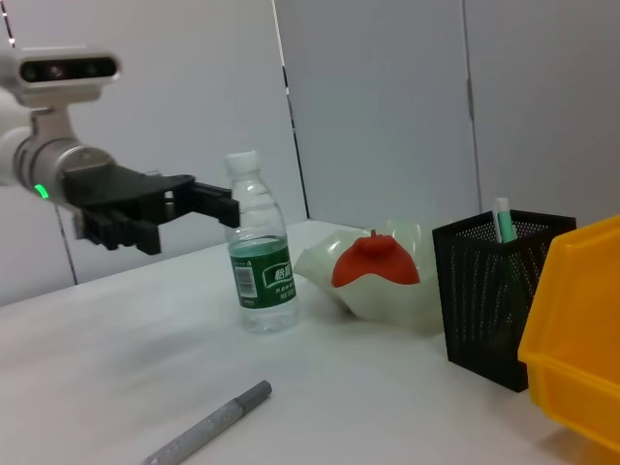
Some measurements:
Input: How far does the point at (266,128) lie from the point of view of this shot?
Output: 1.004 m
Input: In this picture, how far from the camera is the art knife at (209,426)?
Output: 0.411 m
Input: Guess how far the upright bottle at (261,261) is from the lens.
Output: 0.559 m
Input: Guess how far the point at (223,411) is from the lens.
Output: 0.423 m
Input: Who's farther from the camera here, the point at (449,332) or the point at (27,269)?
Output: the point at (27,269)
